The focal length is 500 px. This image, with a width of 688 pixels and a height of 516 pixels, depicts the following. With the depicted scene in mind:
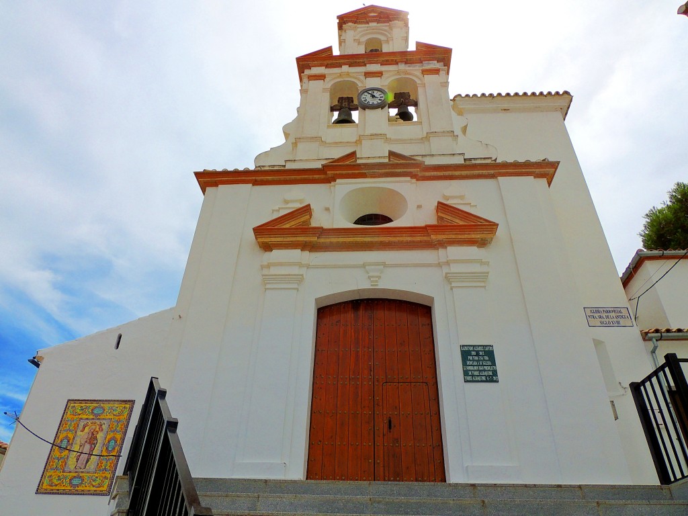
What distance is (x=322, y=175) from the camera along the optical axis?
8.75 m

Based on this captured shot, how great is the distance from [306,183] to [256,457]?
4.67m

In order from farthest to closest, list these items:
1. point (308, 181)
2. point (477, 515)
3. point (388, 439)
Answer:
1. point (308, 181)
2. point (388, 439)
3. point (477, 515)

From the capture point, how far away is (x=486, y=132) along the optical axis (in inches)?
459

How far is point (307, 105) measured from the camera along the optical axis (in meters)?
10.3

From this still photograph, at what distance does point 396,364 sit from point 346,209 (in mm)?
2942

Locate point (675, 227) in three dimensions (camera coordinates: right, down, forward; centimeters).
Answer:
(936, -86, 1420)

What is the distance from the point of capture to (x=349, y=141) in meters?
9.59

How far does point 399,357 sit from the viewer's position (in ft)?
22.6

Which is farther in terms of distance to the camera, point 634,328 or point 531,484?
point 634,328

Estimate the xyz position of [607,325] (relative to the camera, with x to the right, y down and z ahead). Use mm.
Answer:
(4117, 1054, 7852)

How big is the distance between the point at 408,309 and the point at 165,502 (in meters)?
4.76

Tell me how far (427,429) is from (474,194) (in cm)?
396

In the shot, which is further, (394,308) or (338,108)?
(338,108)

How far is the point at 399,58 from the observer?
10.9m

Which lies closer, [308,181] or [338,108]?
[308,181]

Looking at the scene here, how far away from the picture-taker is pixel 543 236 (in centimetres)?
755

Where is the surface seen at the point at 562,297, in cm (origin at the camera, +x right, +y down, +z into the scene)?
(298, 54, 688)

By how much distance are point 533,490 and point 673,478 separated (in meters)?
1.34

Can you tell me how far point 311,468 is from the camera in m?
6.07

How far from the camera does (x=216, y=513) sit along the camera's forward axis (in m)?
4.15

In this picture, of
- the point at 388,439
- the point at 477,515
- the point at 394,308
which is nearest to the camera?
the point at 477,515

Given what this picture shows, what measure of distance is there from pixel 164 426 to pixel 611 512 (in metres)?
3.62
